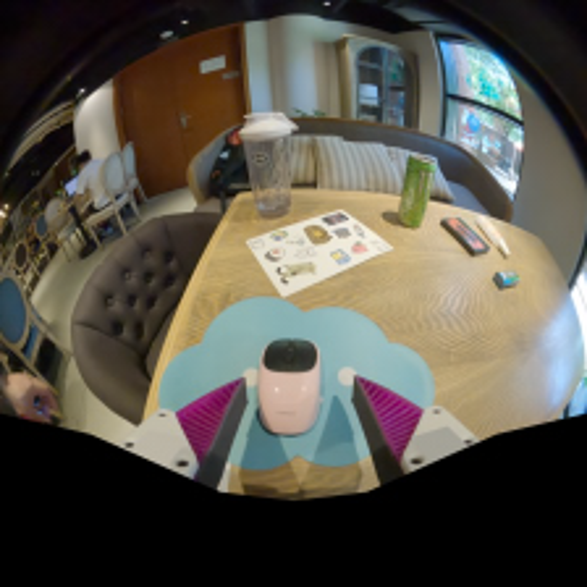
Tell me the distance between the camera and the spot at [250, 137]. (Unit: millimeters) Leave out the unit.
319
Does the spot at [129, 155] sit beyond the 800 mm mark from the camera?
Yes
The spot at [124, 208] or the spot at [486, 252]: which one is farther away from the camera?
spot at [124, 208]
